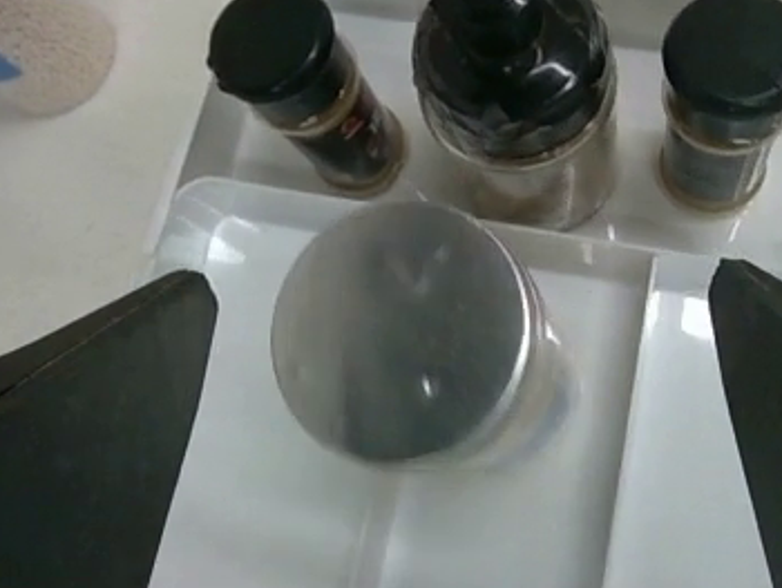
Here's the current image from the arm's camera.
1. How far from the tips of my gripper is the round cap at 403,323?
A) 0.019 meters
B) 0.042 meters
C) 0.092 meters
B) 0.042 meters
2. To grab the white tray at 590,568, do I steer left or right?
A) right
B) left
A) right
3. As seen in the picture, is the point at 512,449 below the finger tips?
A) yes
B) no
A) yes
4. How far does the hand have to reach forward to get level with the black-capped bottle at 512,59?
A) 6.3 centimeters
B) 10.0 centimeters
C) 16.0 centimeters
B) 10.0 centimeters
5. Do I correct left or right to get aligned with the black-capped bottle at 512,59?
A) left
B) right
B) right
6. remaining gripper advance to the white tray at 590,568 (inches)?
0.4 inches.
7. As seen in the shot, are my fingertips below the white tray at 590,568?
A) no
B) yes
A) no
